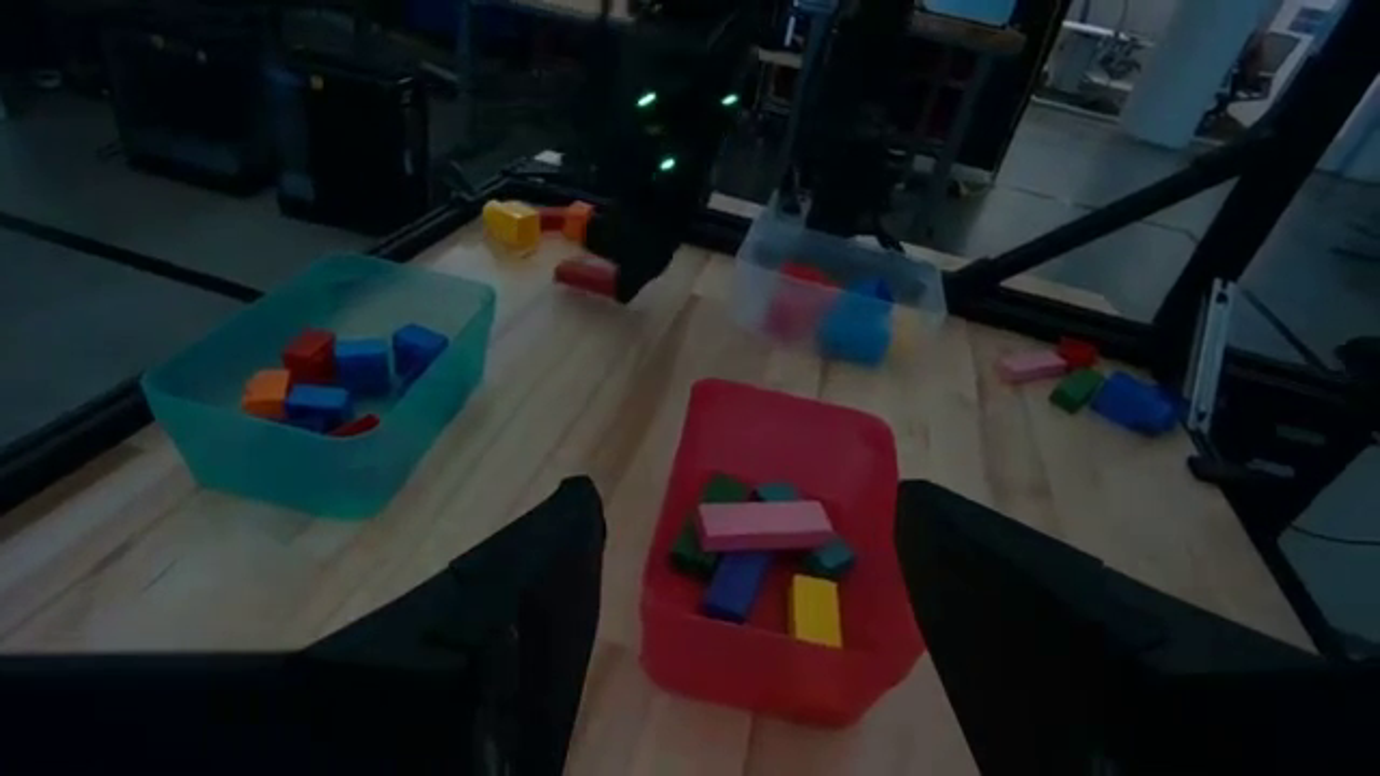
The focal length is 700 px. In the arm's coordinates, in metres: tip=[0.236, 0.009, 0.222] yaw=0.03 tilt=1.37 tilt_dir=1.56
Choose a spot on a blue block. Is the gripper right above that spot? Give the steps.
Blue block: pixel (740, 572)
Spot straight below the gripper: below the picture
Error right in the picture ≈ 0.056 m
Error up in the picture ≈ 0.188 m
Picture right, in the arm's axes = (cos(yaw), sin(yaw)) = (cos(0.03), sin(0.03)) = (1.000, 0.030)
Picture up, in the arm's axes = (-sin(yaw), cos(yaw)) = (-0.030, 1.000)
Move = error right · picture right + error up · picture up = 0.056 · (1.000, 0.030) + 0.188 · (-0.030, 1.000) = (0.050, 0.190) m
Goal = tip + move = (0.236, 0.009) + (0.050, 0.190) = (0.286, 0.199) m
Distance to move = √(0.050² + 0.190²) = 0.196 m
Lined up (within 0.02 m)? 0.196 ≥ 0.02, so no
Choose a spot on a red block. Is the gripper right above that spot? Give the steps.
Red block: pixel (309, 354)
Spot straight below the gripper: below the picture
Error right in the picture ≈ -0.223 m
Error up in the picture ≈ 0.305 m
Picture right, in the arm's axes = (cos(yaw), sin(yaw)) = (cos(0.03), sin(0.03)) = (1.000, 0.030)
Picture up, in the arm's axes = (-sin(yaw), cos(yaw)) = (-0.030, 1.000)
Move = error right · picture right + error up · picture up = -0.223 · (1.000, 0.030) + 0.305 · (-0.030, 1.000) = (-0.232, 0.298) m
Goal = tip + move = (0.236, 0.009) + (-0.232, 0.298) = (0.004, 0.307) m
Distance to move = √((-0.232)² + 0.298²) = 0.378 m
Lined up (within 0.02 m)? 0.378 ≥ 0.02, so no
